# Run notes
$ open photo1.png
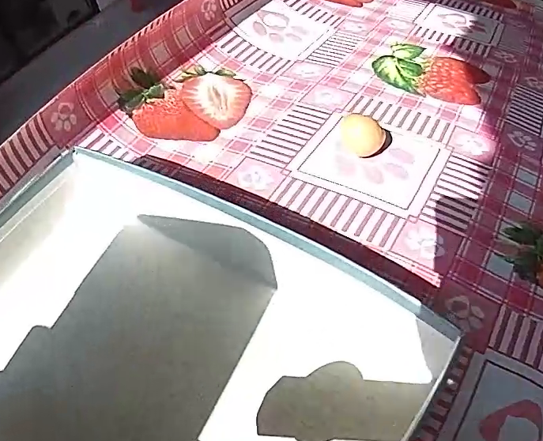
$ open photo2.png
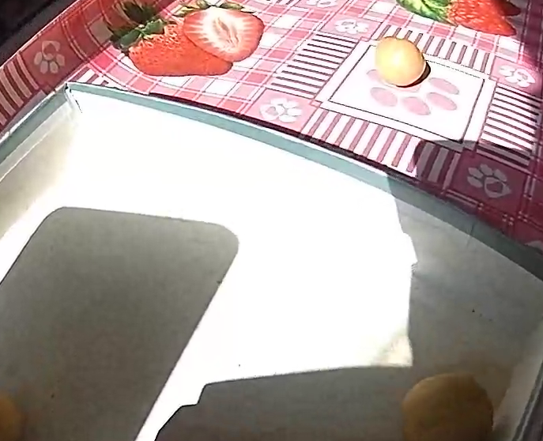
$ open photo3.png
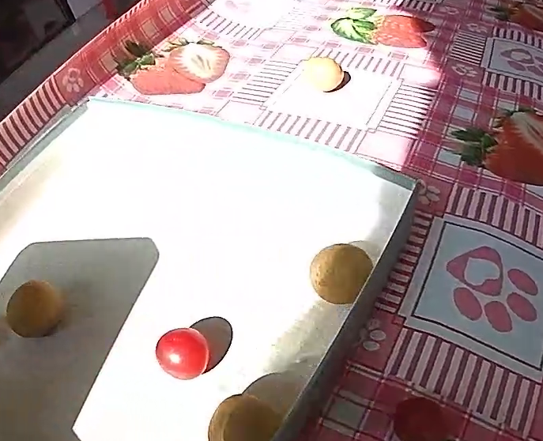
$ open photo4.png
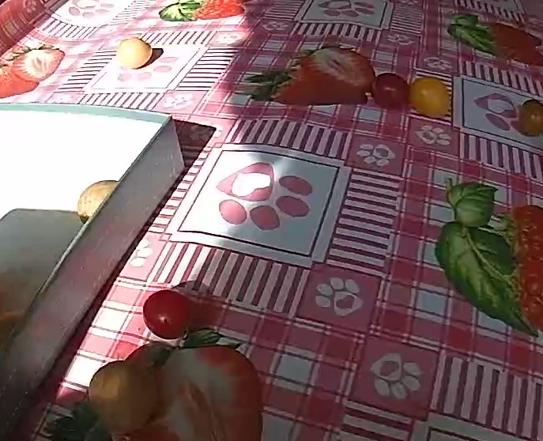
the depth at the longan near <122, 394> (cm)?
15.1 centimetres
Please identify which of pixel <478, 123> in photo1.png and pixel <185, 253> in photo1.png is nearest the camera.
Pixel <185, 253> in photo1.png
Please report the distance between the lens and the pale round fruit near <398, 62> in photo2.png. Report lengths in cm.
22.0 centimetres
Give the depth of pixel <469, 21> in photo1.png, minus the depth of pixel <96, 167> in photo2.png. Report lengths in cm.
21.0 centimetres
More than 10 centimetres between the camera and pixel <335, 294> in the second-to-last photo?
Yes
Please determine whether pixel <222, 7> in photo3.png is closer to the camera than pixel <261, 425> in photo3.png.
No
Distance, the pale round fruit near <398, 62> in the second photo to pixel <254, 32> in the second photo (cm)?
9.6 centimetres
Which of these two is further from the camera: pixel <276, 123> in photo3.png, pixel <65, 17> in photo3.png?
Pixel <65, 17> in photo3.png
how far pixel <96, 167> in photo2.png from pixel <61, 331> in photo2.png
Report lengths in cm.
7.8 centimetres
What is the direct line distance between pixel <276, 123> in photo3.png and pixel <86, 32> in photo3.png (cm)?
192.1 centimetres
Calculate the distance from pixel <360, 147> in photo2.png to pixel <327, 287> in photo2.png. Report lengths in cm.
7.5 centimetres
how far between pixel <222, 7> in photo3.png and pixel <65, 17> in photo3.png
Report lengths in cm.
184.8 centimetres
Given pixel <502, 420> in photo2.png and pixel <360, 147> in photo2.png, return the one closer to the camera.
Pixel <502, 420> in photo2.png
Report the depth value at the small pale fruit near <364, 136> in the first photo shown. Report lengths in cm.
26.3 centimetres
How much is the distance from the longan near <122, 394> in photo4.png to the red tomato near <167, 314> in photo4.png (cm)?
3.7 centimetres
